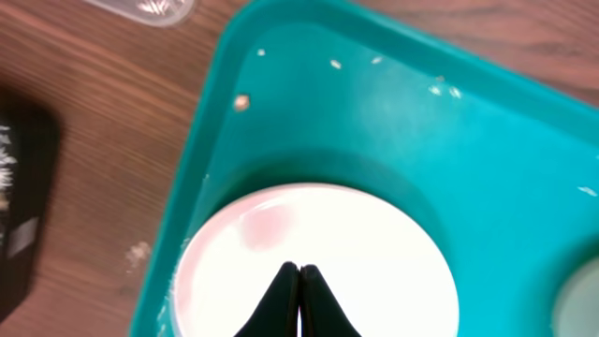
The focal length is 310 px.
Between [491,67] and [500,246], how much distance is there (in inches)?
4.61

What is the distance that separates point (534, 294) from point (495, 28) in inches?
7.04

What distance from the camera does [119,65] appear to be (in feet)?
0.627

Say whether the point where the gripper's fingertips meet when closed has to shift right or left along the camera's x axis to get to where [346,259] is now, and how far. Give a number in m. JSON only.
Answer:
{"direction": "right", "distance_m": 0.032}

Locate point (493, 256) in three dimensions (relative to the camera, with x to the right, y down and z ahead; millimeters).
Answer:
(131, 59, 204)

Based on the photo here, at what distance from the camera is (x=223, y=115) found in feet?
0.620

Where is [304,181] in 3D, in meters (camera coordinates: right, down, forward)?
(0.003, 0.008, 0.199)

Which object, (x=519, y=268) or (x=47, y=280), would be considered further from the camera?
(x=47, y=280)

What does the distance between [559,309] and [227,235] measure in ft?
0.758

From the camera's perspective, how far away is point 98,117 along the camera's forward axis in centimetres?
20.1

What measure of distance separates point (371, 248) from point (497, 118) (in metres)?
0.111

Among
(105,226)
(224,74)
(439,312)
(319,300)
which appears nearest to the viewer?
(319,300)

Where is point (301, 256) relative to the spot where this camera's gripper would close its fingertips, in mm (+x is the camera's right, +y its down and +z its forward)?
(2, 24, 110)

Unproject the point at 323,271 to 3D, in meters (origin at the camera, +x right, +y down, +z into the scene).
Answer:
(0.016, 0.070, 0.207)

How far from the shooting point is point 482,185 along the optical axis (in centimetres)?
19.2

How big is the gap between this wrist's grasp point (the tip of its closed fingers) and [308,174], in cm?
10.7

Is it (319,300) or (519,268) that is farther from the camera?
(519,268)

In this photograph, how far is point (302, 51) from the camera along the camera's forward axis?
0.584 feet

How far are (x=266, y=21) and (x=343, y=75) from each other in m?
0.053

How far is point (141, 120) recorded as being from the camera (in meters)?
0.199

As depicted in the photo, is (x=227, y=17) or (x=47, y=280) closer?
(x=227, y=17)

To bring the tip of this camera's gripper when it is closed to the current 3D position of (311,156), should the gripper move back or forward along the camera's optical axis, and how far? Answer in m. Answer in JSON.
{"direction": "forward", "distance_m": 0.099}

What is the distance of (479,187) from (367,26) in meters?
0.122

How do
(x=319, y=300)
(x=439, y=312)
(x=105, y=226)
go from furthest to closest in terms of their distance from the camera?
(x=105, y=226), (x=439, y=312), (x=319, y=300)

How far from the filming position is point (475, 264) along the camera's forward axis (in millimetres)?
206

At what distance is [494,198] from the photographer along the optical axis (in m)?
0.194

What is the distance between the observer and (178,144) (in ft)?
0.662
